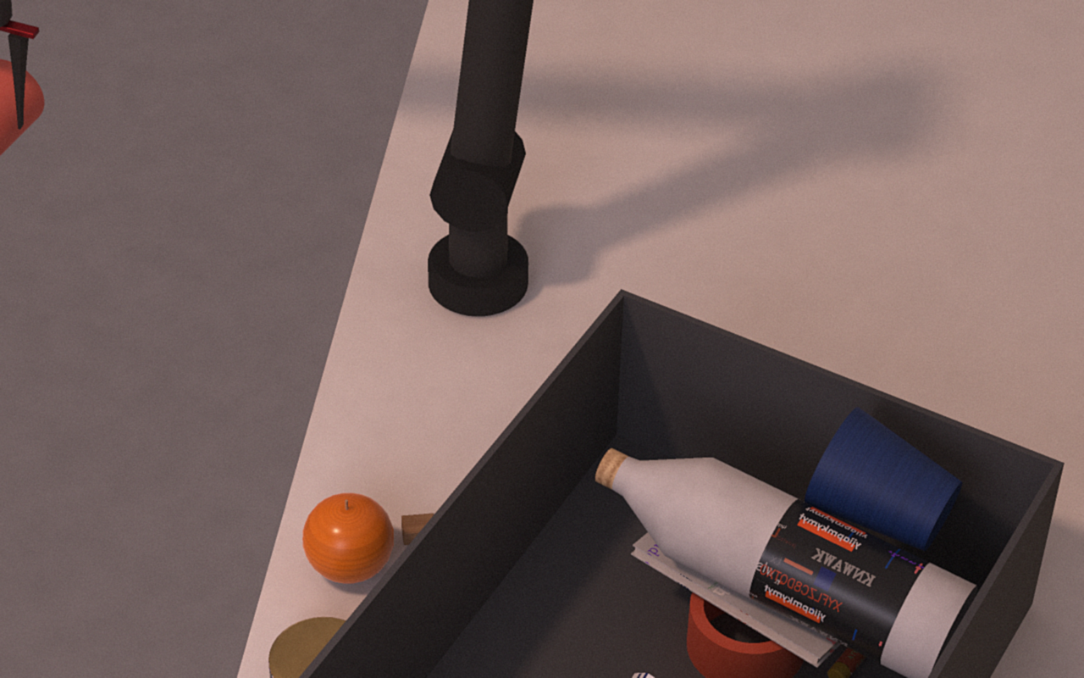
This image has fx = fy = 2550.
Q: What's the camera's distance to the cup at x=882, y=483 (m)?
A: 1.99 metres
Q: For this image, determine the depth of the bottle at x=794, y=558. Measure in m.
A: 1.98 metres
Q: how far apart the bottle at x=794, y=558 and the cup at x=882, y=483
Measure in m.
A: 0.09 metres
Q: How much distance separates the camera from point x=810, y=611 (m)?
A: 1.98 metres
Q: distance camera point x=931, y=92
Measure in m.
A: 2.65 metres
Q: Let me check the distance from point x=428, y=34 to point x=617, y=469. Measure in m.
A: 0.80 metres
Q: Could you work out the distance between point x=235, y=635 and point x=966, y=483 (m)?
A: 1.41 metres
